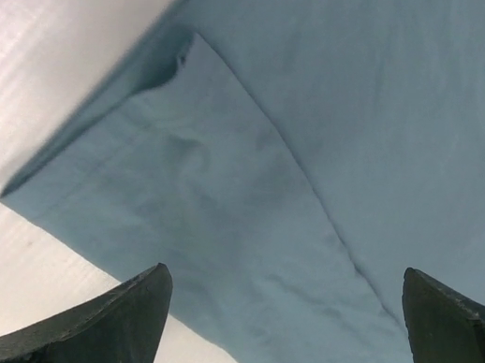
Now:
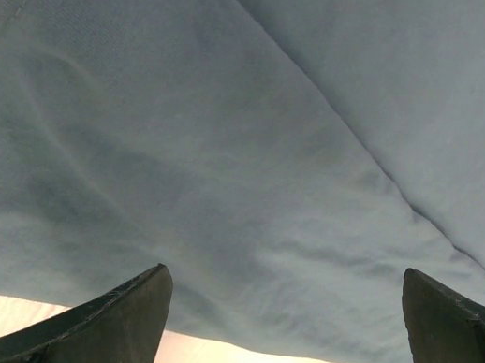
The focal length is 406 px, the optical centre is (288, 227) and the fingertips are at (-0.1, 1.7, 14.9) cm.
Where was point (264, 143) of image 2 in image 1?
[274, 205]
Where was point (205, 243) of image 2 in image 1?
[227, 260]
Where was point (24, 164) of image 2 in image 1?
[150, 190]
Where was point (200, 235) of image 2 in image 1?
[226, 254]
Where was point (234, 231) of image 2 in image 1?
[246, 258]
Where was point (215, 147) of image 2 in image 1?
[248, 201]
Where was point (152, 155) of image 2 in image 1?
[215, 198]
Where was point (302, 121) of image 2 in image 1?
[296, 195]
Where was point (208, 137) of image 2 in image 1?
[246, 194]
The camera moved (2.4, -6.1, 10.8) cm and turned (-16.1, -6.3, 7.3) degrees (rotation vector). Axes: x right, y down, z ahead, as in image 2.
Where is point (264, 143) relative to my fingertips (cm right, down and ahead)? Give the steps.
In image 1: (274, 205)
Lens distortion: small
Without the rotation = (274, 205) rotated by (16.1, 6.3, -7.3) degrees = (309, 85)
Shift in y = 85 − 143 = -58 px
Pixels from centre = 85 − 227 = -142 px
Depth = (focal length × move down − pixels from centre × move ahead) ÷ shift = (406 × (-6.1) − (-142) × 10.8) ÷ (-58) = (-2476.6 − (-1533.6)) ÷ (-58) = -943 ÷ (-58) = 16.3 cm
Right of the camera = (x − centre x) × depth ÷ focal length = (264 − 288) × 16.3 ÷ 406 = -1.0 cm
Down from the camera = (y − centre y) × depth ÷ focal length = (143 − 227) × 16.3 ÷ 406 = -3.4 cm
From the fingertips = (right, down, depth) − fingertips = (-1.0, -3.4, 16.3) − (-0.1, 1.7, 14.9) = (-0.9, -5.1, 1.4) cm
If I closed now, would that point be between the fingertips? no
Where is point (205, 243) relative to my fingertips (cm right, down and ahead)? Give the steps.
In image 1: (227, 260)
Lens distortion: small
Without the rotation = (227, 260) rotated by (16.1, 6.3, -7.3) degrees = (269, 150)
Shift in y = 150 − 243 = -93 px
Pixels from centre = 150 − 227 = -77 px
Depth = (focal length × move down − pixels from centre × move ahead) ÷ shift = (406 × (-6.1) − (-77) × 10.8) ÷ (-93) = (-2476.6 − (-831.6)) ÷ (-93) = -1645 ÷ (-93) = 17.7 cm
Right of the camera = (x − centre x) × depth ÷ focal length = (205 − 288) × 17.7 ÷ 406 = -3.6 cm
Down from the camera = (y − centre y) × depth ÷ focal length = (243 − 227) × 17.7 ÷ 406 = 0.7 cm
From the fingertips = (right, down, depth) − fingertips = (-3.6, 0.7, 17.7) − (-0.1, 1.7, 14.9) = (-3.5, -1.0, 2.8) cm
If I closed now, would that point be between the fingertips? no
